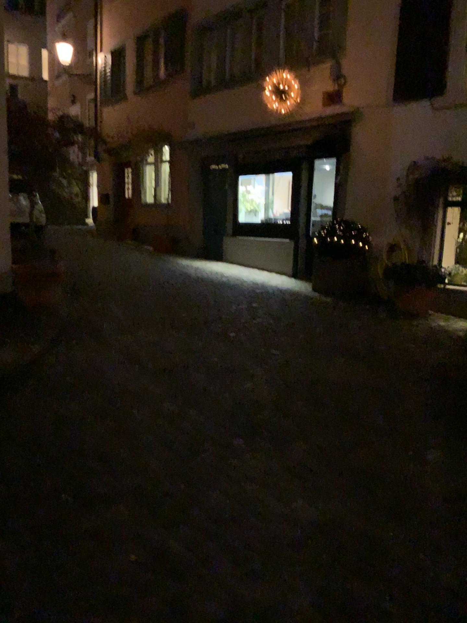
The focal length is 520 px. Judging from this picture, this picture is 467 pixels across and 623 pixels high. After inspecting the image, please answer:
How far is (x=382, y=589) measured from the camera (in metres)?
1.90

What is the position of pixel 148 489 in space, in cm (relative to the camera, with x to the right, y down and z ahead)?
(-40, 89, 248)

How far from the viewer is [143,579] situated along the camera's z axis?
187cm

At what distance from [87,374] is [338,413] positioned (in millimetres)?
1918

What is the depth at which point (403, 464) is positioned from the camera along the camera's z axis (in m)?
2.88

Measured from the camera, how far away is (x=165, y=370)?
4250 mm

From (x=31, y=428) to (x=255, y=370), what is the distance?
6.20 feet

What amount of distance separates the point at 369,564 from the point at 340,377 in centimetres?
227

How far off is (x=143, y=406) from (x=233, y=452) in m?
0.85

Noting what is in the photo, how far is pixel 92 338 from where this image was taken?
4.92m

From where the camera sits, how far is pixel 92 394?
144 inches

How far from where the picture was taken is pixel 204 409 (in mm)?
3521

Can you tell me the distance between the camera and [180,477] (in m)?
2.62

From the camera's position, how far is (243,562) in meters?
2.01

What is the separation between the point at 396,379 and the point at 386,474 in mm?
1559

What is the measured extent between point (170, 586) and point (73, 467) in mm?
1011

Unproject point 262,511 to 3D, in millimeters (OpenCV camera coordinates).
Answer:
(138, 944, 2365)

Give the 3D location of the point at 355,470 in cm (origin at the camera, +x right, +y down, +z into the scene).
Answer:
(67, 90, 282)
